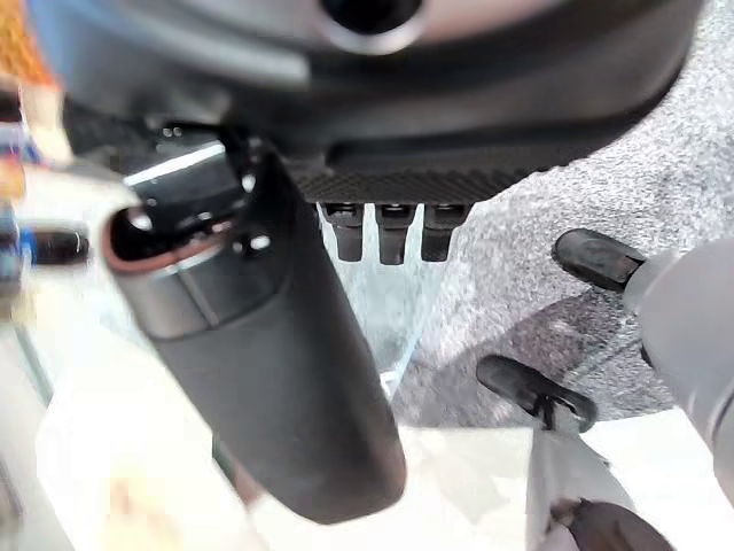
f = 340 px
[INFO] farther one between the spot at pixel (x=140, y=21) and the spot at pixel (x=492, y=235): The spot at pixel (x=492, y=235).
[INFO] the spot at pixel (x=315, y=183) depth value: 8 cm.
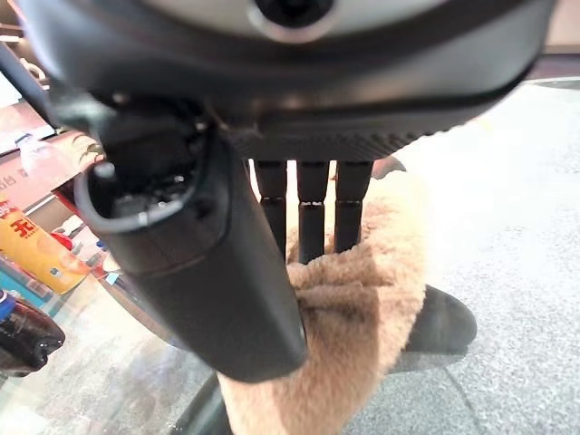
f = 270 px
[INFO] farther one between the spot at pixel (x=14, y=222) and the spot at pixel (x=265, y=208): The spot at pixel (x=14, y=222).
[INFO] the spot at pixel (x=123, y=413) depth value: 60 cm.
